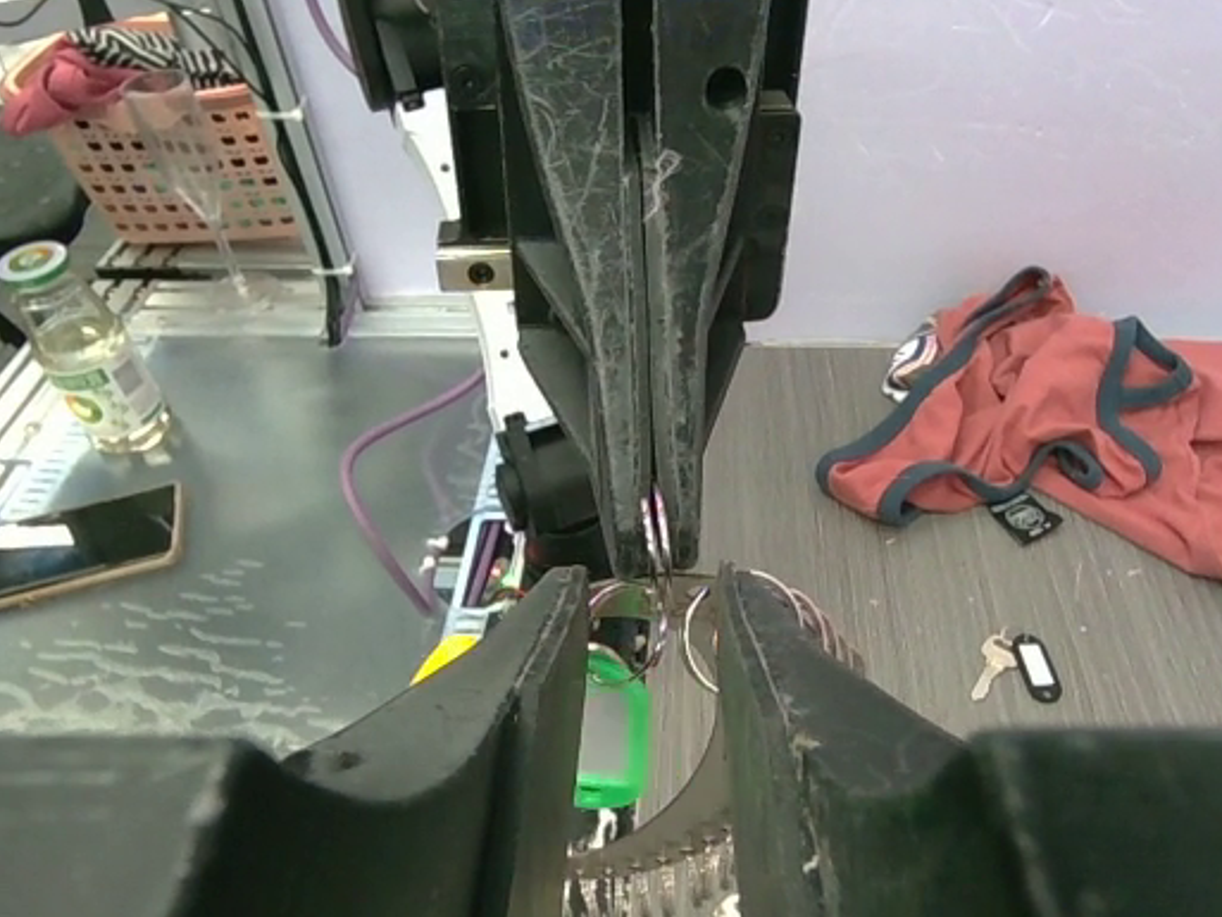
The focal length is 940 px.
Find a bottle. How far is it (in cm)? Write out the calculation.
Pixel: (82, 344)
Opposite edges: (18, 249), (150, 447)
Size in pixels = sqrt((150 - 18)^2 + (447 - 249)^2) = 238 px
Actual size: about 17.3 cm
Depth = focal length * actual size / size in pixels = 940 * 17.3 / 238 = 68.3 cm
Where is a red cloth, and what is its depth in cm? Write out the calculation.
Pixel: (65, 89)
Opposite edges: (34, 66), (89, 116)
Size in pixels = sqrt((89 - 34)^2 + (116 - 66)^2) = 74 px
Actual size: about 6.3 cm
Depth = focal length * actual size / size in pixels = 940 * 6.3 / 74 = 80.0 cm
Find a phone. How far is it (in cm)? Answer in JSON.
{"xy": [5, 565], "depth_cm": 66.7}
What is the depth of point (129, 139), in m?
0.853
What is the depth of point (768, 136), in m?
0.189
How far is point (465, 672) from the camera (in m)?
0.098
